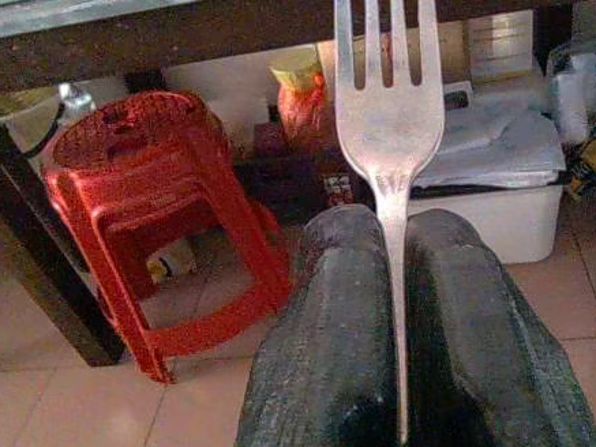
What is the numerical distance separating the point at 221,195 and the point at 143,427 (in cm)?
46.7

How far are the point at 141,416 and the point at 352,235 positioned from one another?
111.2cm

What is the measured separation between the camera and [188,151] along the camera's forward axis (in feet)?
3.037

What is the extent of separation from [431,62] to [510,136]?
0.998m

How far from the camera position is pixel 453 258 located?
0.245ft

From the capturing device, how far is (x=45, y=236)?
104.2 cm

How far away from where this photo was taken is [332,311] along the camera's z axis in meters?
0.068

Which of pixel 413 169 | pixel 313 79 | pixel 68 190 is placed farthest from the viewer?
pixel 313 79

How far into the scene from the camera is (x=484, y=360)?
0.060 meters

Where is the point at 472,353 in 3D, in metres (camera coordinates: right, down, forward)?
(0.020, 0.015, 0.061)

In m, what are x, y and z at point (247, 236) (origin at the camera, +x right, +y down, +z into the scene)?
(-0.090, 0.024, 1.026)

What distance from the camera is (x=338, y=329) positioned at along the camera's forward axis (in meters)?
0.065

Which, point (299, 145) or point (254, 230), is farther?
point (299, 145)

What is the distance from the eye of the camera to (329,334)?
65 mm

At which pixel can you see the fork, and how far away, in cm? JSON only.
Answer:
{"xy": [390, 126], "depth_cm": 11.3}

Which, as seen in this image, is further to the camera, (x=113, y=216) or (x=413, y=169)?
(x=113, y=216)

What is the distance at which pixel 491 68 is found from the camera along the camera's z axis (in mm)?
1128

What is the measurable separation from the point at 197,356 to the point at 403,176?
112.8 cm
